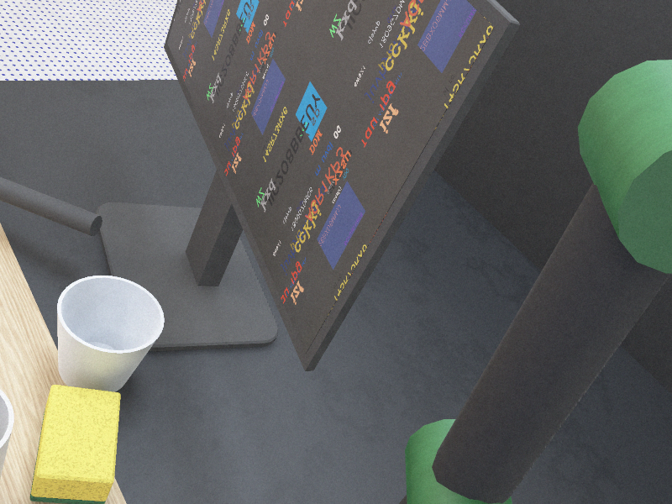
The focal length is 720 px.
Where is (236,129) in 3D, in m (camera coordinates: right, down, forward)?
(-0.096, -0.118, 0.702)

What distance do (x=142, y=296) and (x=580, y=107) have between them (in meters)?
0.72

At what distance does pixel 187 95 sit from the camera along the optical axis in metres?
0.82

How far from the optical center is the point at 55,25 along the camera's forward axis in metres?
2.39

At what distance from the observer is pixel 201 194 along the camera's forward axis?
94.3 cm

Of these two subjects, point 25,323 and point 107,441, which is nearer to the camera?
point 107,441

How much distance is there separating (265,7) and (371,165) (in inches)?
9.33

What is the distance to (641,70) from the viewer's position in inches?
12.94

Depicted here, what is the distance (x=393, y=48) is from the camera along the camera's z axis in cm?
49.3

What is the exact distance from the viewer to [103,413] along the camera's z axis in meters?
0.60

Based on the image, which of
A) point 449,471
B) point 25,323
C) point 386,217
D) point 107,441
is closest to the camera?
point 449,471

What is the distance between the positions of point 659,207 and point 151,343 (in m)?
0.45

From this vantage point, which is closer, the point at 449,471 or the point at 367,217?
the point at 449,471

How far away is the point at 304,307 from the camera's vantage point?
0.58 metres

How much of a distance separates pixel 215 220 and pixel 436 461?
0.40 metres

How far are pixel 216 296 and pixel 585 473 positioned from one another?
1.554 feet

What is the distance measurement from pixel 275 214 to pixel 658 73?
1.204 ft

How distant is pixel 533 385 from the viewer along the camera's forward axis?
37.9cm

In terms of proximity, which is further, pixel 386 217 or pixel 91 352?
pixel 91 352

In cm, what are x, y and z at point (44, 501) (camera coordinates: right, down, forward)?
(-22.6, 19.4, 56.3)

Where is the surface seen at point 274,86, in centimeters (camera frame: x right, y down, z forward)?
(-5.4, -14.6, 63.9)

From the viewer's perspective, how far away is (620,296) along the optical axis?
33.7cm

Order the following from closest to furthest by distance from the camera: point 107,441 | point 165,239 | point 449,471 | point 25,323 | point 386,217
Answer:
1. point 449,471
2. point 386,217
3. point 107,441
4. point 25,323
5. point 165,239
